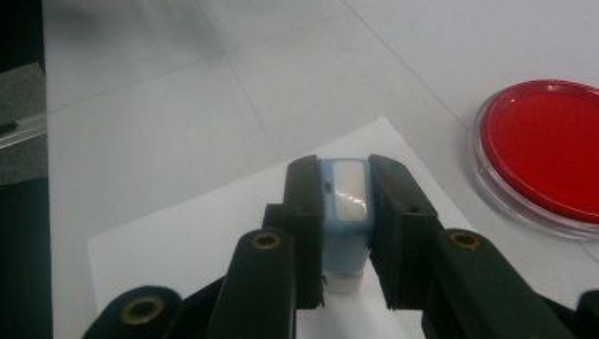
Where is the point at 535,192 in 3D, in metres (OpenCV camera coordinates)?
(0.094, 0.009, 0.135)

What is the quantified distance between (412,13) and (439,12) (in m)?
0.018

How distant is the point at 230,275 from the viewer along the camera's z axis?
0.062 m

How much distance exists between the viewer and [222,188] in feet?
0.545

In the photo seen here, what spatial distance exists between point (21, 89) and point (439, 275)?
60.46 inches

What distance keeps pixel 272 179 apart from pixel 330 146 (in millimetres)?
34

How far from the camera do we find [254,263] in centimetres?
6.5

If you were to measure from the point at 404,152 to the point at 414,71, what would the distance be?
2.34 inches

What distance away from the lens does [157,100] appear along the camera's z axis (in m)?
0.203

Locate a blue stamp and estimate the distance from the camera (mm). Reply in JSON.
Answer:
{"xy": [346, 207], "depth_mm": 90}

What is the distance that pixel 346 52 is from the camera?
0.214 meters

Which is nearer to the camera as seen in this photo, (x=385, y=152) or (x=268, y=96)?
(x=385, y=152)

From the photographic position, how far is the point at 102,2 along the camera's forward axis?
266 mm

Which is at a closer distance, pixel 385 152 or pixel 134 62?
pixel 385 152

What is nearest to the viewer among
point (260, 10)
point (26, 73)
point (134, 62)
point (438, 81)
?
point (438, 81)

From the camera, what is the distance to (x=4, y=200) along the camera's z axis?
0.276 meters

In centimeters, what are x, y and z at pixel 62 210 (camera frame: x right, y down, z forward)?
(-11.0, 1.9, 16.7)

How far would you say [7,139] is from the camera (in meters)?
1.086
